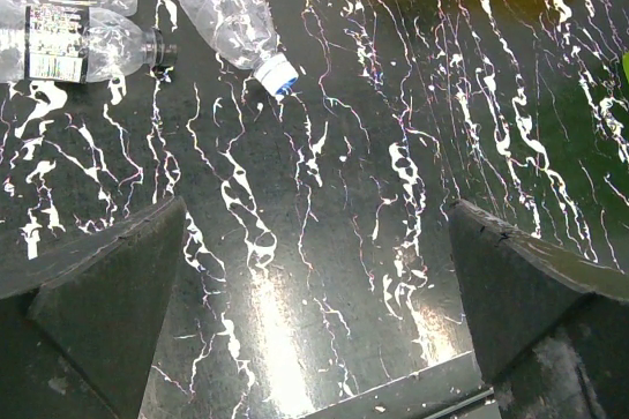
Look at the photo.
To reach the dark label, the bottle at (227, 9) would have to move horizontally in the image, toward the left.
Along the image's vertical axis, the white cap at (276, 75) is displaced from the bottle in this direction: down.
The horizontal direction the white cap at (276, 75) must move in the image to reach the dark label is left.
